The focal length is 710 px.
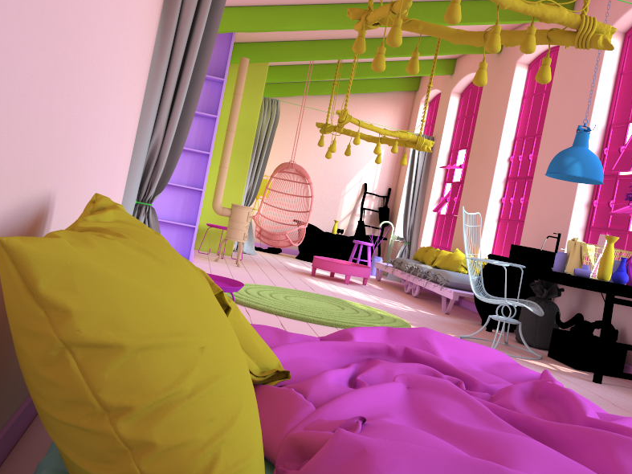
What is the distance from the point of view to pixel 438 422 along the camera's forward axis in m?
2.04

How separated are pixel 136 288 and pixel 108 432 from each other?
257mm

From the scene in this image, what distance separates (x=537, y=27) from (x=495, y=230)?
9.34ft

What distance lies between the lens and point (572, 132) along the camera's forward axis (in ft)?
27.0

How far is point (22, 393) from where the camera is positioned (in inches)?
88.1

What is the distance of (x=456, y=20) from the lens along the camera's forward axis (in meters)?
4.13

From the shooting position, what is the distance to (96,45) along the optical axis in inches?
92.4

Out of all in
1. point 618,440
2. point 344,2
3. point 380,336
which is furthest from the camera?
point 344,2

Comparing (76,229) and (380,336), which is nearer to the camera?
(76,229)

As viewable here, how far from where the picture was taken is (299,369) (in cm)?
238

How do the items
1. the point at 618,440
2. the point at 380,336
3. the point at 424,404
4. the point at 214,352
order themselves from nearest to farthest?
the point at 214,352, the point at 618,440, the point at 424,404, the point at 380,336

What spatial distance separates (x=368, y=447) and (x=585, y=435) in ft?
2.54

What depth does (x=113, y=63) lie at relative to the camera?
2.80 meters

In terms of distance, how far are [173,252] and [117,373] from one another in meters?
0.50

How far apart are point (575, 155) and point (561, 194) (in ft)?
5.57

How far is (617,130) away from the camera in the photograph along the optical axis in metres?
7.72

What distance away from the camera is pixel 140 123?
425cm

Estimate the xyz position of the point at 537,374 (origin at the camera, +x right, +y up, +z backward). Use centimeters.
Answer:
(99, -61, -321)

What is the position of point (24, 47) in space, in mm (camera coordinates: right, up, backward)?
(-621, 403, -1498)

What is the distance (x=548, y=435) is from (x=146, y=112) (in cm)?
307

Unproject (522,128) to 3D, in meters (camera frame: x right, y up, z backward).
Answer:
(2.91, 1.53, -10.06)

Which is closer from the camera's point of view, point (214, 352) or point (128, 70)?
point (214, 352)
